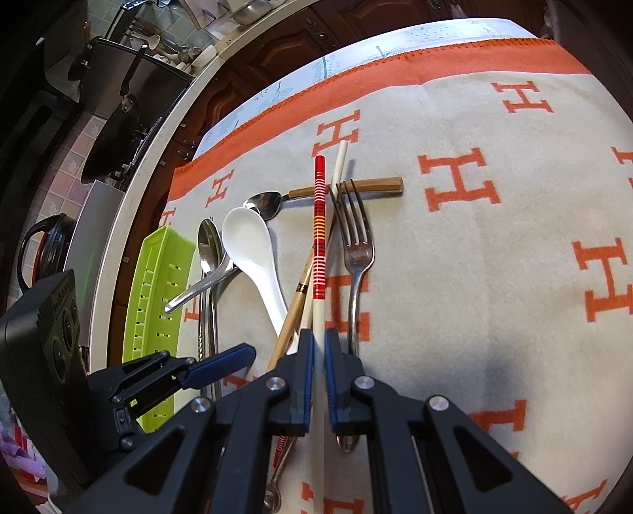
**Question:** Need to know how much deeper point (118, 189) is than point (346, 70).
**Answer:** 208 mm

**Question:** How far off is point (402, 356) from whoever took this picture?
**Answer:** 115 mm

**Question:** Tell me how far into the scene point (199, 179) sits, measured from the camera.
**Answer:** 343 mm

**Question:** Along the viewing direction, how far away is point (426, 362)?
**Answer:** 107 mm

